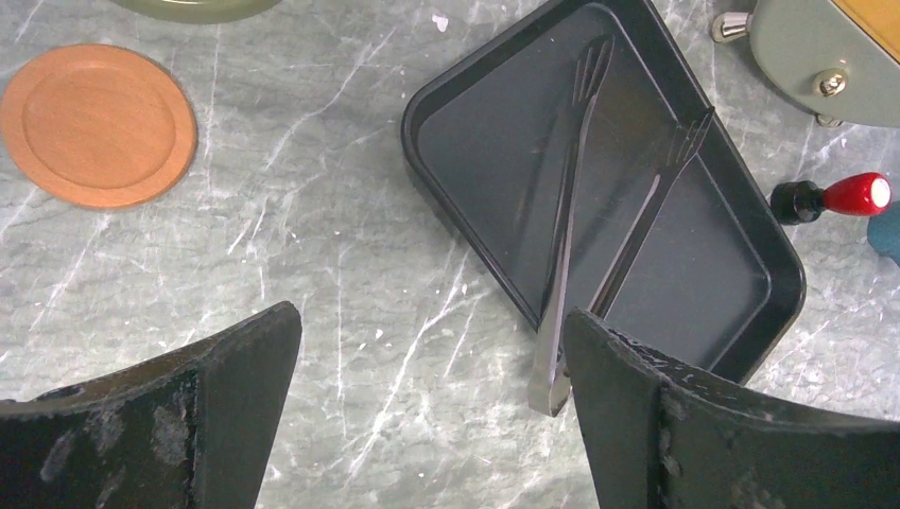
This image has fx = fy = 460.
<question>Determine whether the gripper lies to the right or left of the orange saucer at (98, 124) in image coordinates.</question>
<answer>Right</answer>
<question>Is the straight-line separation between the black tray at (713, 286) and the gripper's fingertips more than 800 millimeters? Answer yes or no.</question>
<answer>No</answer>
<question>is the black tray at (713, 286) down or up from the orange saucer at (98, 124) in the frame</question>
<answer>Down</answer>
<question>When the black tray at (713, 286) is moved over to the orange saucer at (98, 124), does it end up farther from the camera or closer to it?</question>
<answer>Closer</answer>
